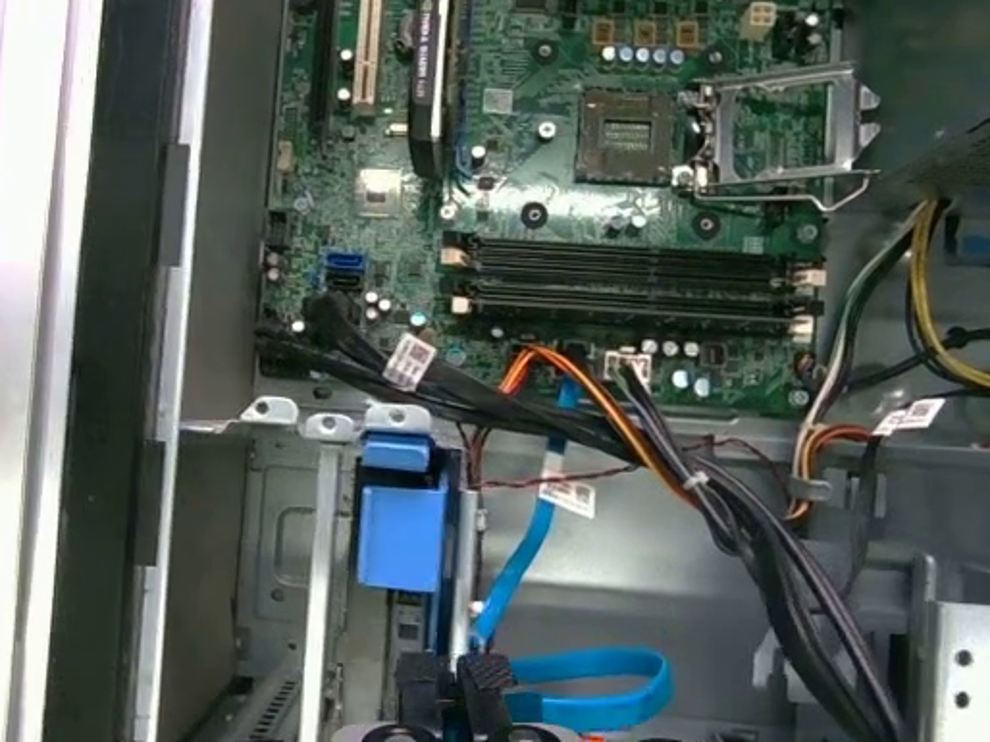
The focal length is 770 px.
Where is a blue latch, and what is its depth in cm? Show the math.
Position in the image: (401, 529)
Edge pixels: (399, 589), (407, 433)
Size in pixels = √((407 − 399)² + (589 − 433)²) = 156 px
True size ≈ 4.1 cm
Distance from the camera = focal length × true size / size in pixels = 770 × 4.1 / 156 = 20.2 cm
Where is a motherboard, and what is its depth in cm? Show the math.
Position in the image: (555, 135)
Edge pixels: (279, 123), (827, 173)
Size in pixels = √((827 − 279)² + (173 − 123)²) = 550 px
True size ≈ 23.5 cm
Distance from the camera = focal length × true size / size in pixels = 770 × 23.5 / 550 = 32.9 cm
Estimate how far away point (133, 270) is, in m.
0.190
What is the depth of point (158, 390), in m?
0.194
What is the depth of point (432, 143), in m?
0.279
